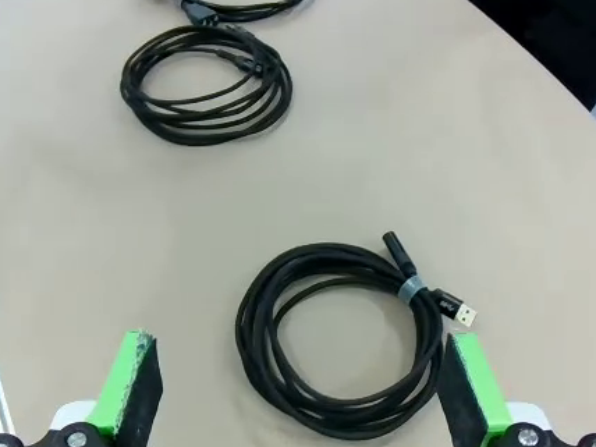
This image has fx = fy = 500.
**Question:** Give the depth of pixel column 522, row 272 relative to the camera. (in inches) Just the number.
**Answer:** 14.3

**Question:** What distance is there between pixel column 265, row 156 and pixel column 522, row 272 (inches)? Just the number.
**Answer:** 9.0

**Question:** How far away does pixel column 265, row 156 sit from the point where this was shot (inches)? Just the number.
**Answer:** 16.3

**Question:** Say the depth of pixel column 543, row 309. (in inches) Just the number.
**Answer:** 13.6

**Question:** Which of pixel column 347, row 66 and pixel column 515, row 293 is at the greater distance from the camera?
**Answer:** pixel column 347, row 66

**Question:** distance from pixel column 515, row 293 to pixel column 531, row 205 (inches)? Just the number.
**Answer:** 3.5

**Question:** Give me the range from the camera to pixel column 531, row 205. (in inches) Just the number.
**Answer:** 15.6

